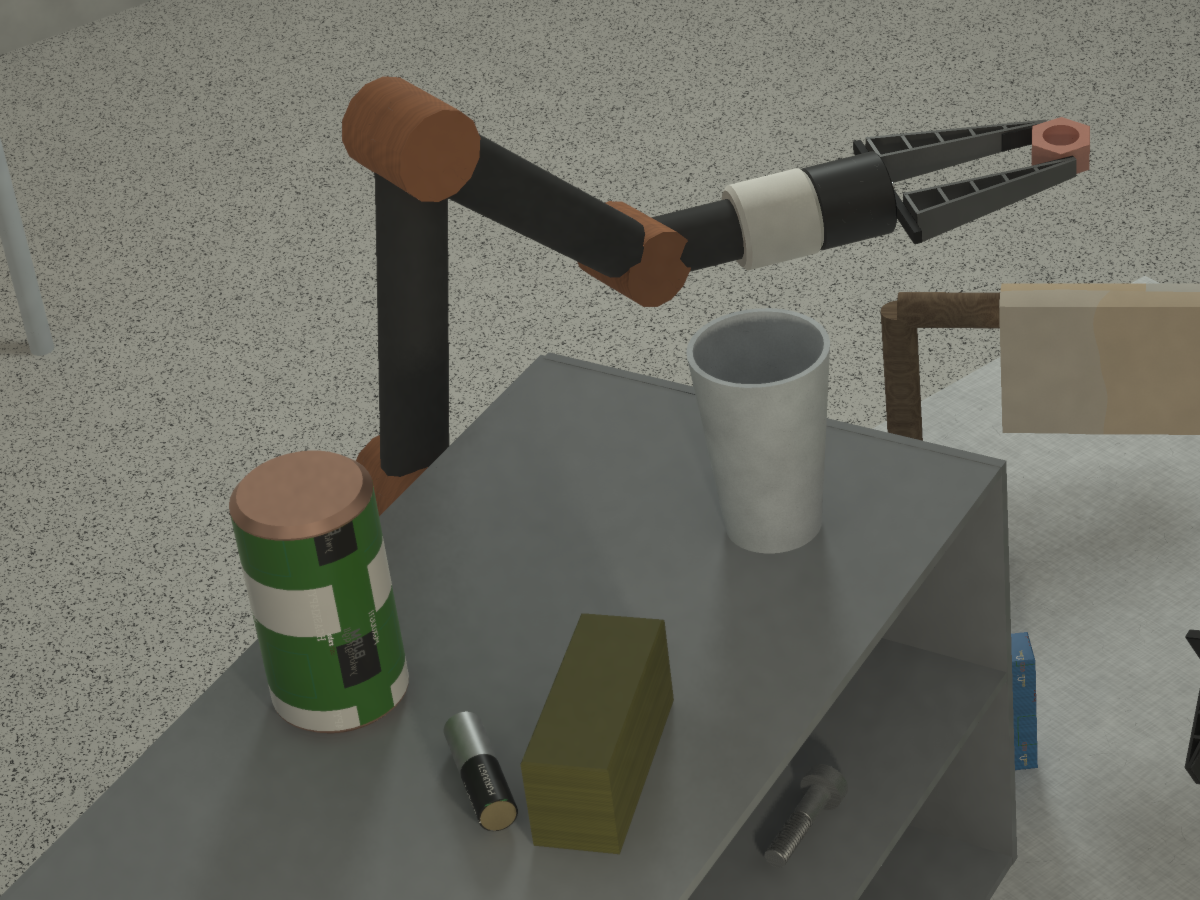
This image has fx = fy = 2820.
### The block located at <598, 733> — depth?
4.0 feet.

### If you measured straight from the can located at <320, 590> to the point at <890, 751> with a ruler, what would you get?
1.2 feet.

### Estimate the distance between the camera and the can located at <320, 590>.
4.2 feet.

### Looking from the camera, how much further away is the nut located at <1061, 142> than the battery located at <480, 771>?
2.1 feet.

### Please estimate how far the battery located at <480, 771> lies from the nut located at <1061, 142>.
2.7 feet.

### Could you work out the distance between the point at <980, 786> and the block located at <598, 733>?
1.4 feet.

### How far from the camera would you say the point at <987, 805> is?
5.2 feet.

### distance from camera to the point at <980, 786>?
5.2 feet.

